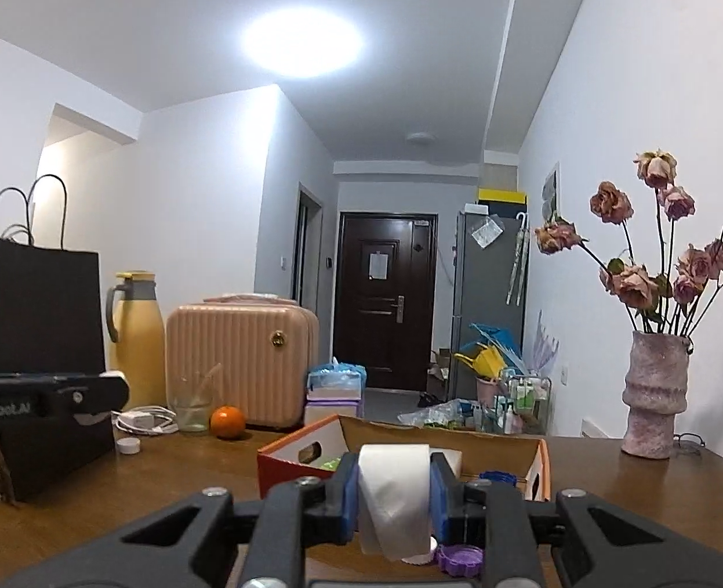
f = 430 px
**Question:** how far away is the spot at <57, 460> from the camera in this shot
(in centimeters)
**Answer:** 46.1 centimeters

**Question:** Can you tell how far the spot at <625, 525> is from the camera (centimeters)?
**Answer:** 6.5 centimeters

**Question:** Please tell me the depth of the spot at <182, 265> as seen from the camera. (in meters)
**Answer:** 3.150 meters

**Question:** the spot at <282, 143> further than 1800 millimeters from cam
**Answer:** yes

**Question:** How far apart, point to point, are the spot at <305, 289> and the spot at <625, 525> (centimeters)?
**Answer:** 443.4 centimeters

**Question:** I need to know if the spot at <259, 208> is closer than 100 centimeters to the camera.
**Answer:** no

